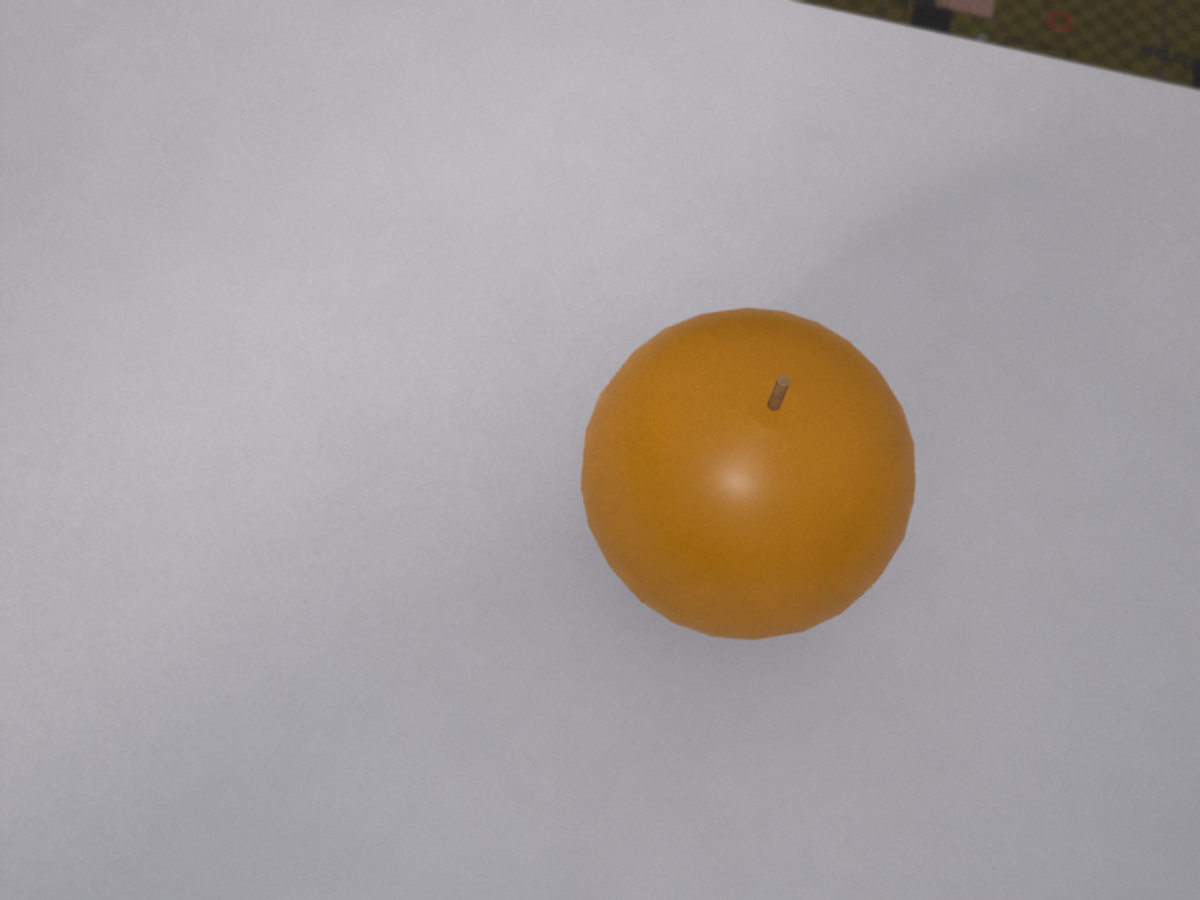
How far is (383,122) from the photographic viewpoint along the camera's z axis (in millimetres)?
347

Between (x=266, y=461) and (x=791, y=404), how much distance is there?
0.429ft

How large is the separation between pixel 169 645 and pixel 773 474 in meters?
0.14

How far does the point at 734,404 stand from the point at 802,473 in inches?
0.73

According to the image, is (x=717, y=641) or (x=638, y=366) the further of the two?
(x=717, y=641)

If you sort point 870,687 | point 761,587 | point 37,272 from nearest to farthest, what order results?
point 761,587 → point 870,687 → point 37,272

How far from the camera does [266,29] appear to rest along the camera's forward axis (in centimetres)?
35.8

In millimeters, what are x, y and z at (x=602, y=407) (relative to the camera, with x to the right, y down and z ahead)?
(1, -9, 263)

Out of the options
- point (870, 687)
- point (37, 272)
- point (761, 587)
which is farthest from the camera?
point (37, 272)

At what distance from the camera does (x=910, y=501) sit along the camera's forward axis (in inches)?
10.22

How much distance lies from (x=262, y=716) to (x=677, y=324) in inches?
4.89

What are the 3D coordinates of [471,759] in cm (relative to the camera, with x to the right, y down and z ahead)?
(-2.8, 6.7, 27.8)

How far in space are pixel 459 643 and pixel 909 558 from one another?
108 millimetres

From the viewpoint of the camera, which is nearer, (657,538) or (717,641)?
(657,538)

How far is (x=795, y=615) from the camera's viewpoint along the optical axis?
0.834ft

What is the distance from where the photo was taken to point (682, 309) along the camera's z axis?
328mm

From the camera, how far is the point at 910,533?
0.31m

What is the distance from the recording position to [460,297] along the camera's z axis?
326 millimetres

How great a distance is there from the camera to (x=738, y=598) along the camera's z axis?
0.25m

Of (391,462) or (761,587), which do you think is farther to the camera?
(391,462)

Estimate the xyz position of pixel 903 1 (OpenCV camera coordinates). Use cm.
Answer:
(32.5, -48.0, 136.5)

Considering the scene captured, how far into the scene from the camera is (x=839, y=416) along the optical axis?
24.6 cm

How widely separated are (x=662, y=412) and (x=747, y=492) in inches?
0.91
